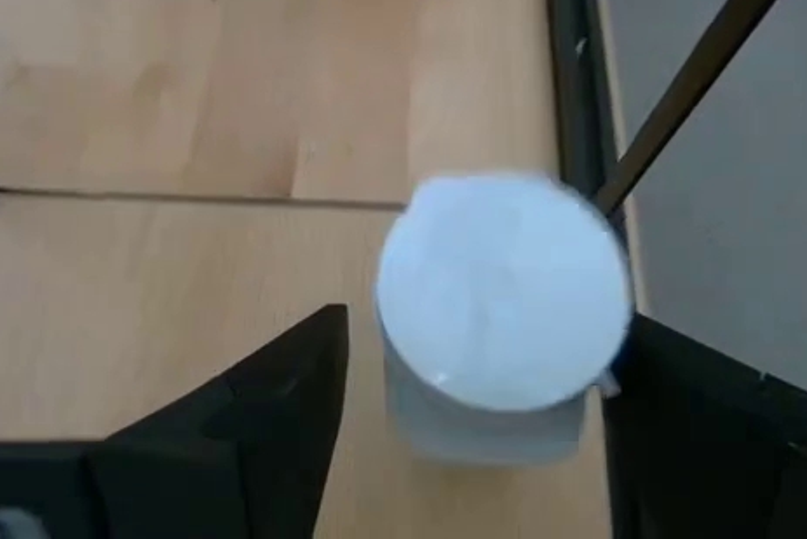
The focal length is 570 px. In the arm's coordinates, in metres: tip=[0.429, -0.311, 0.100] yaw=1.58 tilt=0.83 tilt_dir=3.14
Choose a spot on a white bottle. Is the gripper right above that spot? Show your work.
White bottle: pixel (502, 313)
Where the gripper would land: (469, 326)
Error right in the picture: about 0.001 m
Error up in the picture: about -0.007 m, after correcting for the viewing angle (in raw pixels, the point is above the landing spot)
Picture right, in the arm's axes = (cos(yaw), sin(yaw)) = (cos(1.58), sin(1.58)) = (-0.009, 1.000)
Picture up, in the arm's axes = (-sin(yaw), cos(yaw)) = (-1.000, -0.009)
Move = error right * picture right + error up * picture up = 0.001 * (-0.009, 1.000) + (-0.007) * (-1.000, -0.009) = (0.007, 0.001) m
New position = tip + move = (0.429, -0.311) + (0.007, 0.001) = (0.436, -0.310) m
Distance to move = sqrt(0.007^2 + 0.001^2) = 0.007 m
Lined up (within 0.02 m)? 0.007 < 0.02, so yes
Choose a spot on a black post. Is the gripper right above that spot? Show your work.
Black post: pixel (725, 40)
Where the gripper would land: (469, 326)
Error right in the picture: about 0.046 m
Error up in the picture: about 0.046 m
Picture right, in the arm's axes = (cos(yaw), sin(yaw)) = (cos(1.58), sin(1.58)) = (-0.009, 1.000)
Picture up, in the arm's axes = (-sin(yaw), cos(yaw)) = (-1.000, -0.009)
Move = error right * picture right + error up * picture up = 0.046 * (-0.009, 1.000) + 0.046 * (-1.000, -0.009) = (-0.046, 0.046) m
New position = tip + move = (0.429, -0.311) + (-0.046, 0.046) = (0.383, -0.265) m
Distance to move = sqrt((-0.046)^2 + 0.046^2) = 0.065 m
Lined up (within 0.02 m)? 0.065 >= 0.02, so no
